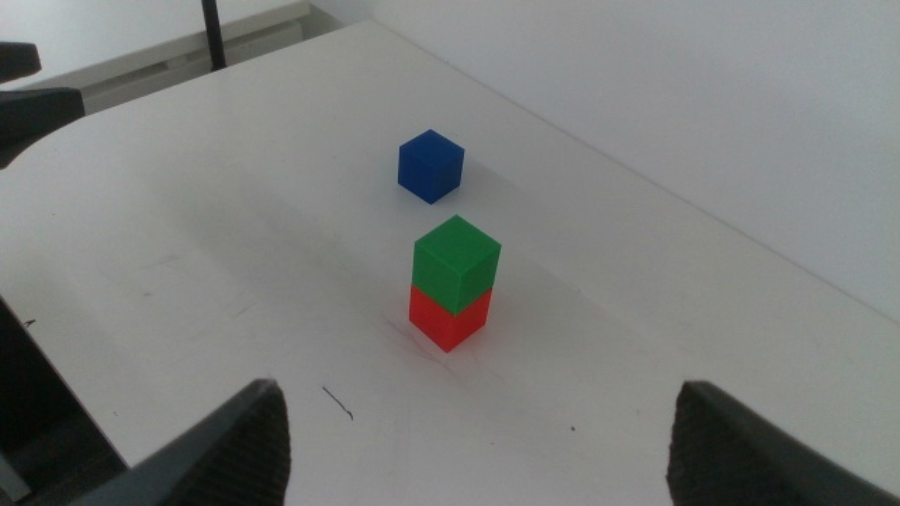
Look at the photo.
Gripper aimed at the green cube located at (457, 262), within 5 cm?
no
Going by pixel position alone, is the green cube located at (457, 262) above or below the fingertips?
The green cube located at (457, 262) appears above the fingertips in the photo.
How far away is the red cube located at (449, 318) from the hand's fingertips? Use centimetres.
My estimate: 41.5 cm.
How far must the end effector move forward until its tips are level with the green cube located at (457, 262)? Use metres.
About 0.363 m along the axis.
